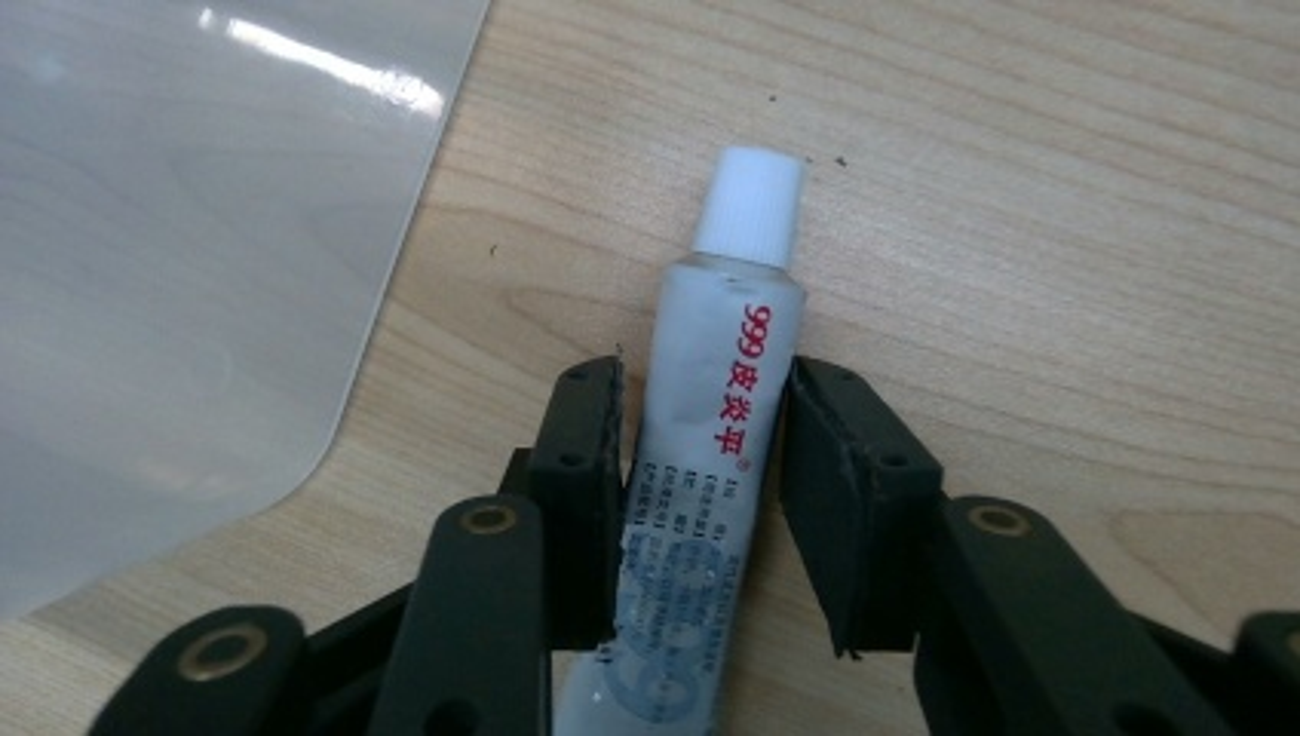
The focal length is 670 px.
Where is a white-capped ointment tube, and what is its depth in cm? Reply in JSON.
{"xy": [642, 682], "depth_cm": 9.5}
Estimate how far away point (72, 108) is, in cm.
12.4
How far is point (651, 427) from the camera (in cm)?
8.7
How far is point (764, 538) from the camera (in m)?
0.12
